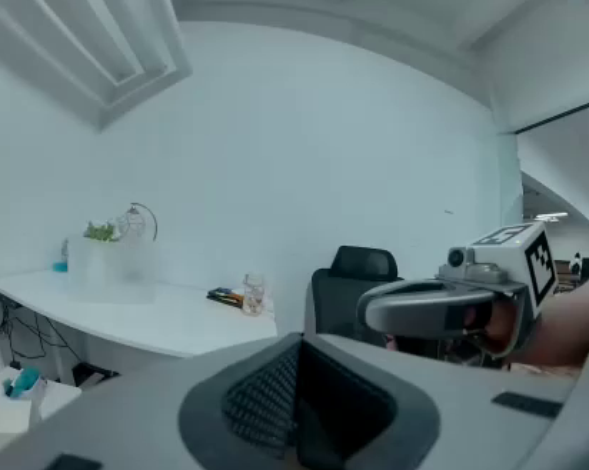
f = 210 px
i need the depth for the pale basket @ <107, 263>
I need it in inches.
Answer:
about 30.7 inches
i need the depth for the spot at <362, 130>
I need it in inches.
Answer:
about 46.9 inches
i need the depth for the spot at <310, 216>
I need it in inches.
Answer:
about 45.5 inches
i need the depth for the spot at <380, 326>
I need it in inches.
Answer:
about 5.7 inches
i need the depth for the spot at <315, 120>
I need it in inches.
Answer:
about 45.3 inches
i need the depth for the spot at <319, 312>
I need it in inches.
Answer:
about 40.7 inches
